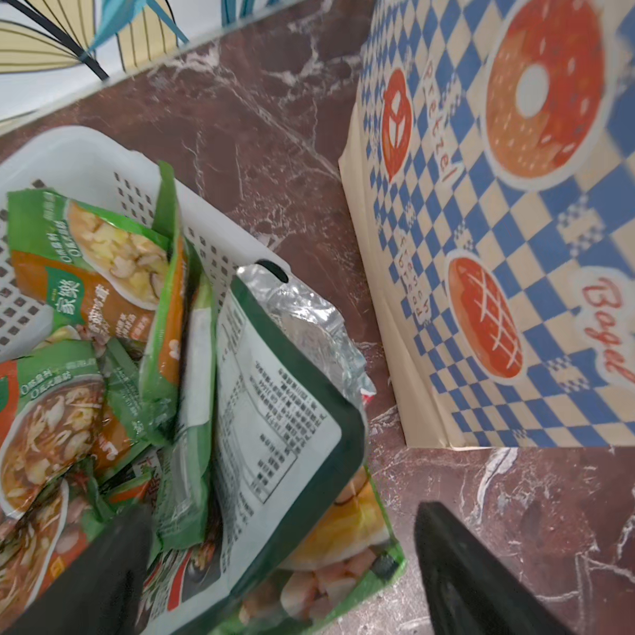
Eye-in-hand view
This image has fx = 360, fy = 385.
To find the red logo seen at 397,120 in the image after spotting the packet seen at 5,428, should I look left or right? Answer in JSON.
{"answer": "right"}

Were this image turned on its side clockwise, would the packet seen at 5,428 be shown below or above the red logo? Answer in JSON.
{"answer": "above"}

